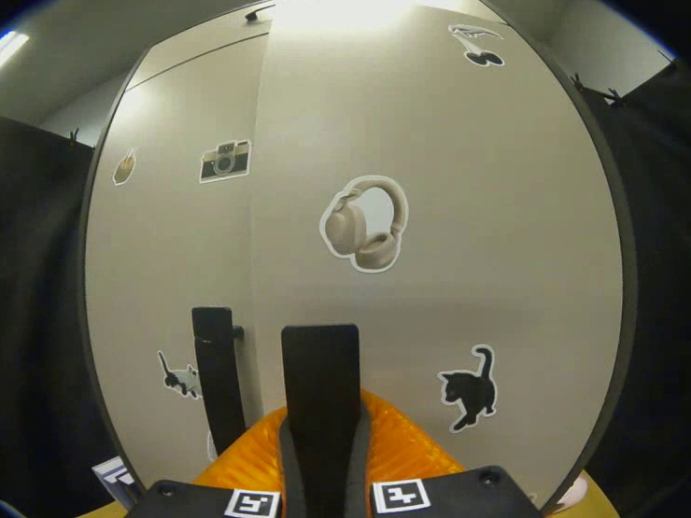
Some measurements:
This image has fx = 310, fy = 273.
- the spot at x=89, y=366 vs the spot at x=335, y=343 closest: The spot at x=335, y=343.
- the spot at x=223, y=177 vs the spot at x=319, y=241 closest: The spot at x=319, y=241.
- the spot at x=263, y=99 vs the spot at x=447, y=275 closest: The spot at x=447, y=275.
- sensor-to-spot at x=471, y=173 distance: 16.0 cm.
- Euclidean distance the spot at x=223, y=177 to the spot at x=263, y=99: 8.1 cm.
